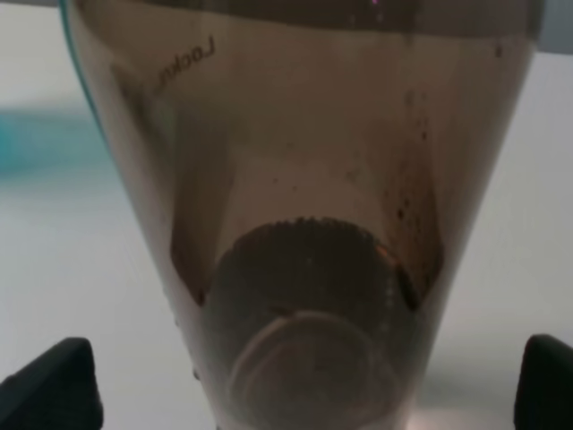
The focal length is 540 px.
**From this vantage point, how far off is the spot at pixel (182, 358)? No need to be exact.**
Around 23 centimetres.

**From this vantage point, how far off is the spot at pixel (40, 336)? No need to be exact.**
Around 23 centimetres.

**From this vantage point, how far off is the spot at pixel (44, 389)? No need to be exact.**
Around 9 centimetres.

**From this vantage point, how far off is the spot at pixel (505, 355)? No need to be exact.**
Around 22 centimetres.

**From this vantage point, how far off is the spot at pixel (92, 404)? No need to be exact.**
Around 11 centimetres.

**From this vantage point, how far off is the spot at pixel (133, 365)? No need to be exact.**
Around 22 centimetres.

